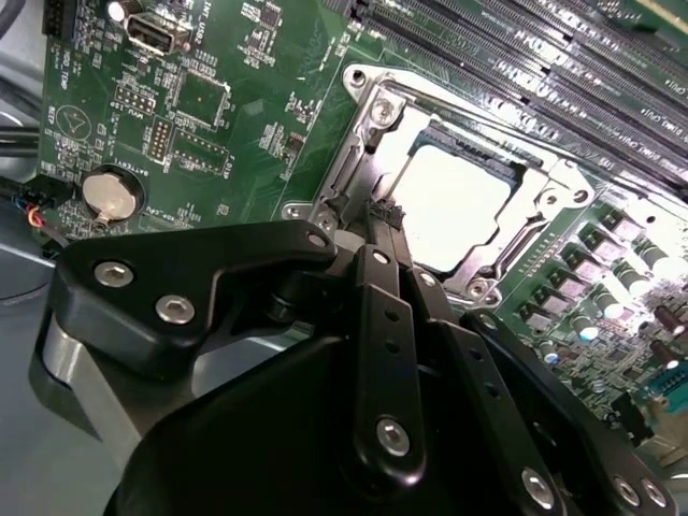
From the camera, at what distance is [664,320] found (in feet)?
0.601

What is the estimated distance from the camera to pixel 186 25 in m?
0.133

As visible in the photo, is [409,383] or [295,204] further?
[295,204]

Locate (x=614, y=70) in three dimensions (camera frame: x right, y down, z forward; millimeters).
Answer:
(86, -59, 133)

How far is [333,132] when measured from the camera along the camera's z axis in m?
0.150

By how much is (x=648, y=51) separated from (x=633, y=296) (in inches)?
3.83

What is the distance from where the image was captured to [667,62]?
13.2cm

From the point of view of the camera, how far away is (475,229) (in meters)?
0.161

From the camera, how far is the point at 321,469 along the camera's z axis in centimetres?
6.2

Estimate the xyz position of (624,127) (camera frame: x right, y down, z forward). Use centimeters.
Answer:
(9.5, -4.4, 14.3)

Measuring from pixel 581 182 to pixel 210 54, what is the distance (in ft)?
0.452

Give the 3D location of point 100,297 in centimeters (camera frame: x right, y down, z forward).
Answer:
(-3.8, 0.7, 6.7)

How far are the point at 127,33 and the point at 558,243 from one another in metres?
0.169

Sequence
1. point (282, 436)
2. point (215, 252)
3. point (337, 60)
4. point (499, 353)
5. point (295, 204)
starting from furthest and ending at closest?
point (295, 204) > point (337, 60) > point (499, 353) > point (215, 252) > point (282, 436)

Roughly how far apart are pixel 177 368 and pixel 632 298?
0.623 feet

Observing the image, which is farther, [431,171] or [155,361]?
[431,171]

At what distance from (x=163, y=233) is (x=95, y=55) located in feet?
0.304

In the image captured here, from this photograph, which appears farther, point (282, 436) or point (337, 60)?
point (337, 60)

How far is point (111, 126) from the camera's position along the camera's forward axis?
152mm

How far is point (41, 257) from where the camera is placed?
17.6cm

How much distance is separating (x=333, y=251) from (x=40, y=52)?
135 millimetres

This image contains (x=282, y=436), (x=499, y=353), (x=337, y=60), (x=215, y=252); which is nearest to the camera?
(x=282, y=436)

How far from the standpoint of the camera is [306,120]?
0.148 m
